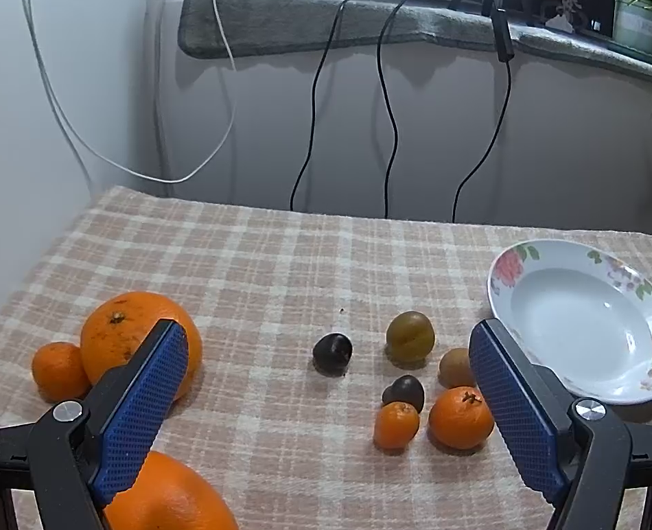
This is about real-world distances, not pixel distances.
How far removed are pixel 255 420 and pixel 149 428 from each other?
156 mm

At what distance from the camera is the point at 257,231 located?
1.253ft

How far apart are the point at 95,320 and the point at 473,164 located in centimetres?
52.5

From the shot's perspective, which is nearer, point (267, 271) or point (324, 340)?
point (324, 340)

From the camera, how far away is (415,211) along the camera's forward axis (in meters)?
0.623

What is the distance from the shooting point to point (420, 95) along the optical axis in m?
0.512

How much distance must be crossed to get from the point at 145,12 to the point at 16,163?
0.973ft

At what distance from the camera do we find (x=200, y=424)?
0.226 metres

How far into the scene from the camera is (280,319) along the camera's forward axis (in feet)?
0.989

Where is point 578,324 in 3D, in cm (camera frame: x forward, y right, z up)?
(29.7, 20.3, -5.4)

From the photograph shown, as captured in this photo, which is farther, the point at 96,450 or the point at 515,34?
the point at 515,34

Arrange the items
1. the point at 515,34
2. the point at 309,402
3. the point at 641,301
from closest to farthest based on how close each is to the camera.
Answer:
the point at 309,402
the point at 641,301
the point at 515,34

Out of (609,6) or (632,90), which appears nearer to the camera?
(632,90)

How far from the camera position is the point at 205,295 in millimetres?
313

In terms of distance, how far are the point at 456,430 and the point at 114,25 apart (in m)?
0.500

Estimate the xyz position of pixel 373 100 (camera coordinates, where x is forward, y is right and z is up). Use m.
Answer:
(0.521, 0.062, 0.214)

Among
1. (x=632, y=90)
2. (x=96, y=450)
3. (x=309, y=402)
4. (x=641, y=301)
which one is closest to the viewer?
(x=96, y=450)

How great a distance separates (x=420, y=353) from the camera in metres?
0.267

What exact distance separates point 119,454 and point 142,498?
8.7cm

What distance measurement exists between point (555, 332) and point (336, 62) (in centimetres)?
40.5

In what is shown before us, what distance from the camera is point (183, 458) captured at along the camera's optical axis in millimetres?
207

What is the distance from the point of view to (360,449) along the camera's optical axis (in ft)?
0.730

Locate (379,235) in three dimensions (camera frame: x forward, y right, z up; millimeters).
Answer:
(392, 50, 27)
